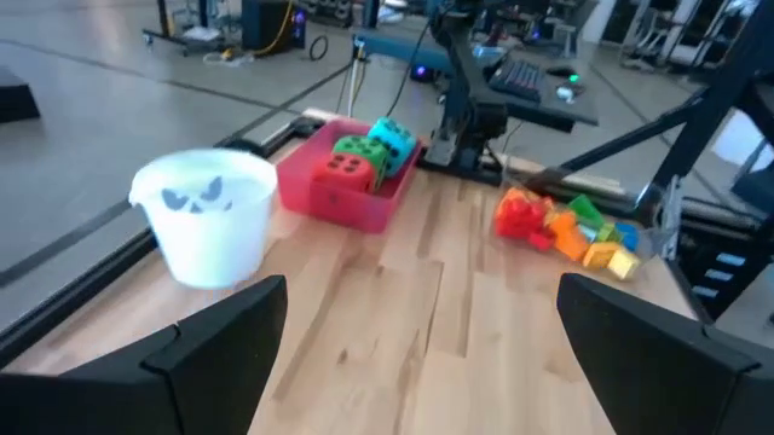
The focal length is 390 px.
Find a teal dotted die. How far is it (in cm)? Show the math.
Position in the image: (388, 132)
Opposite edges: (369, 131), (406, 159)
Apparent size = √((406 - 369)² + (159 - 131)²) = 46 px
Physical size ≈ 8.1 cm
Distance from the camera = focal length × physical size / apparent size = 390 × 8.1 / 46 = 68.7 cm
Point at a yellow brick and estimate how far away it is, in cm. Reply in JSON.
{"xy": [624, 261], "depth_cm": 58.5}
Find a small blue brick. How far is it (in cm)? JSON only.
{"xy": [627, 230], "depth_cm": 64.5}
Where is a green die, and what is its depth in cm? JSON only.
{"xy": [358, 145], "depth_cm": 65.2}
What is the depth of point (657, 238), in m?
0.669
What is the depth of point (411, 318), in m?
0.465
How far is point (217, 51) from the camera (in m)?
4.089
